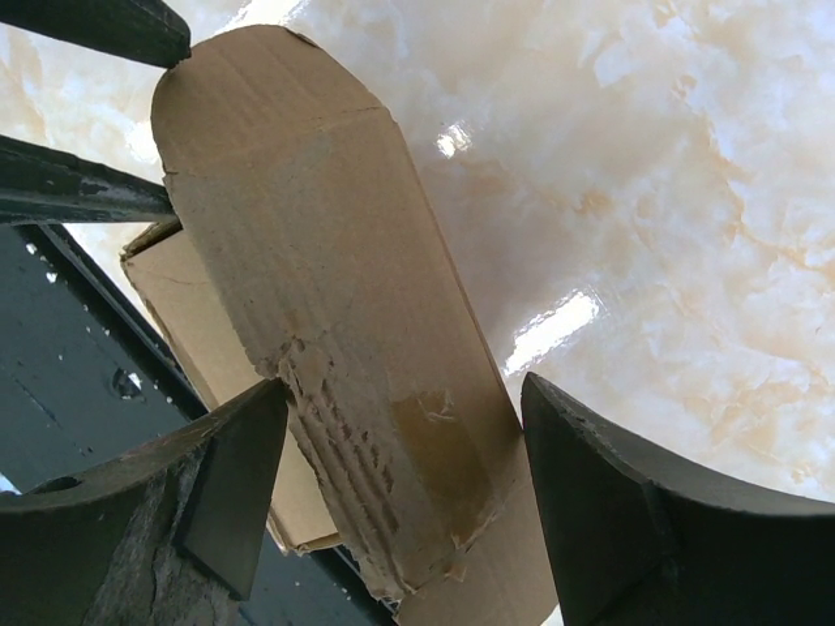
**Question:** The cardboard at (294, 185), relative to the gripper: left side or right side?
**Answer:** left

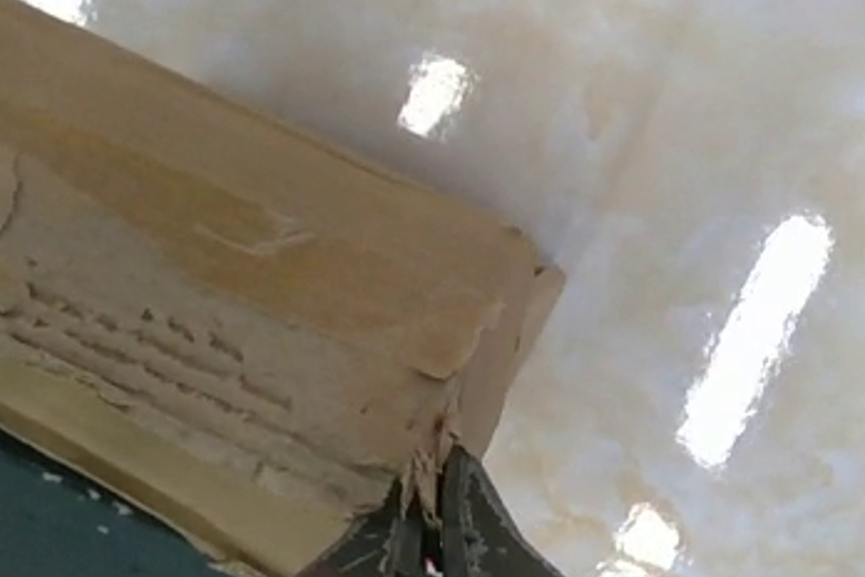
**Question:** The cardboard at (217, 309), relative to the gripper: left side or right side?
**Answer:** left

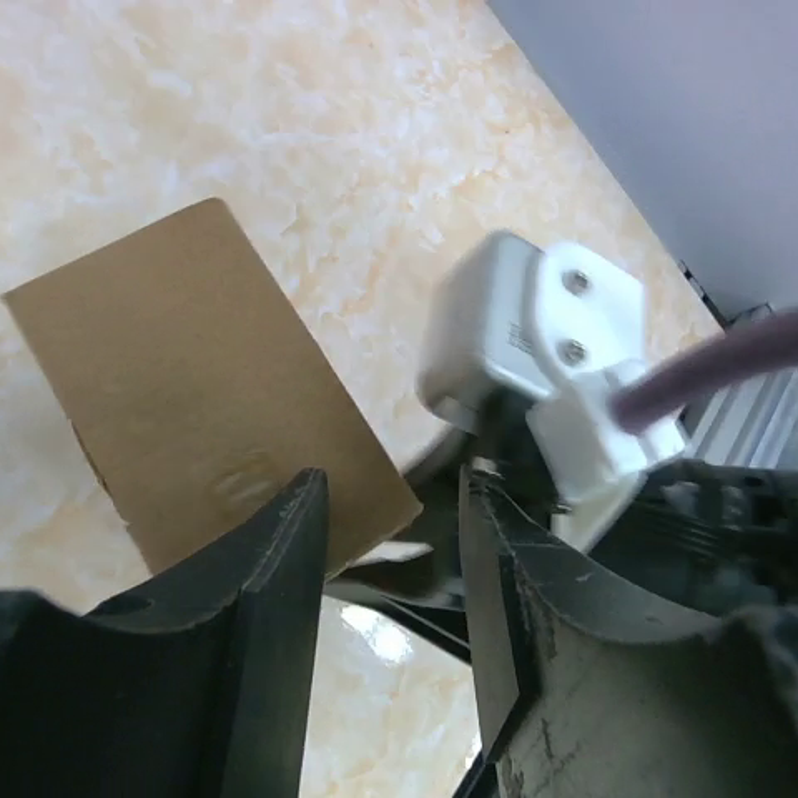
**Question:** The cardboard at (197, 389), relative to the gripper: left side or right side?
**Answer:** left

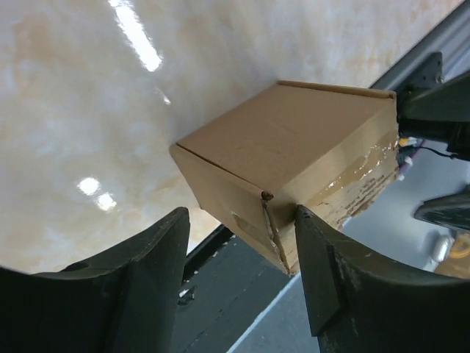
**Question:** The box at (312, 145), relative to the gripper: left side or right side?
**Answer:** right

